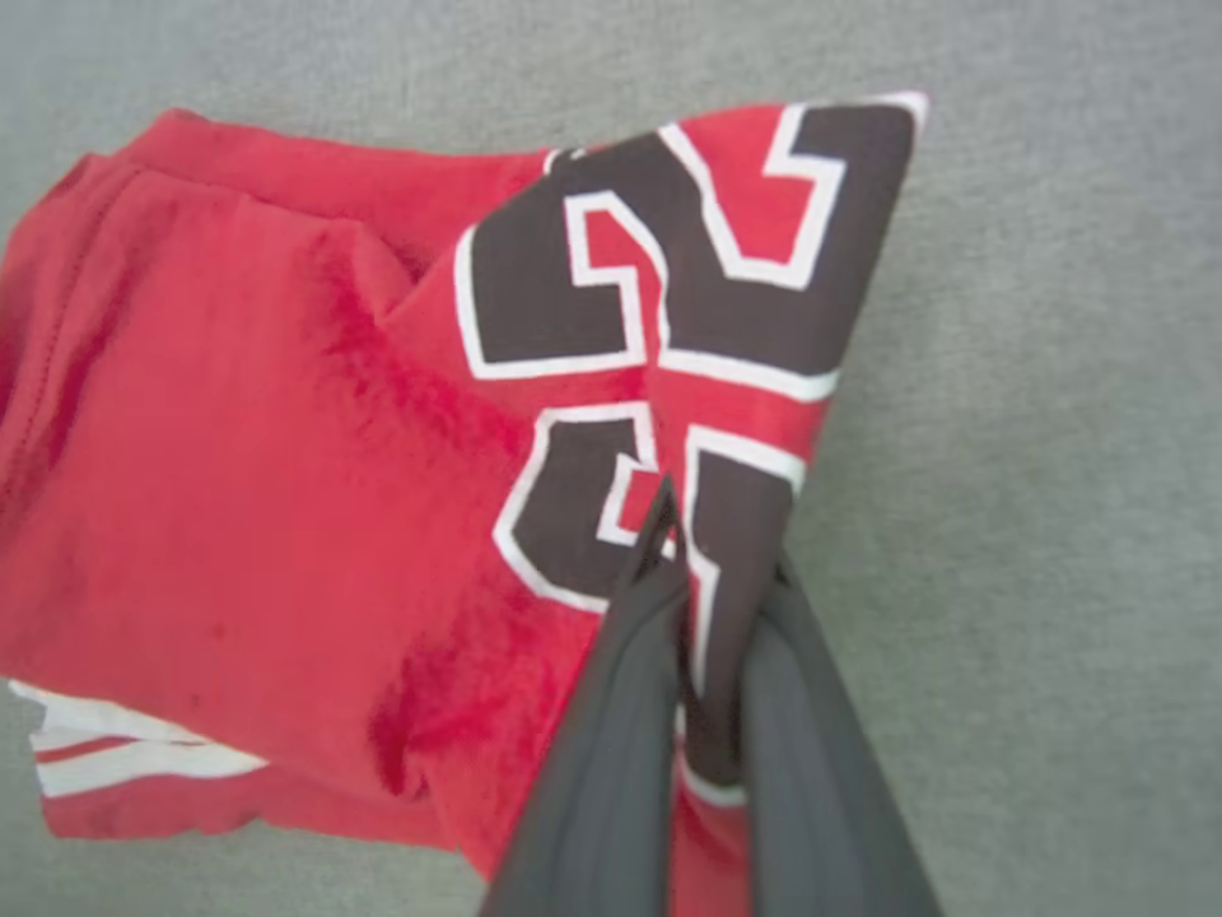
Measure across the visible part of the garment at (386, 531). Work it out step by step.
Real span: about 16.5 cm
Edge pixels: (357, 834), (423, 155)
Apparent span = sqrt((423 - 357)^2 + (834 - 155)^2) = 682 px
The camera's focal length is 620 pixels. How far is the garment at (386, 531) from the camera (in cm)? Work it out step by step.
Distance from the camera = focal length * real span / apparent span = 620 * 16.5 / 682 = 15.0 cm
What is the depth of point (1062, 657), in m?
0.123
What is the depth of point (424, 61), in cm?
16.5
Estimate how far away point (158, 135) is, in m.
0.161
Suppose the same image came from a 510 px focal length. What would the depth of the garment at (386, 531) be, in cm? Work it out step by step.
Distance from the camera = focal length * real span / apparent span = 510 * 16.5 / 682 = 12.3 cm
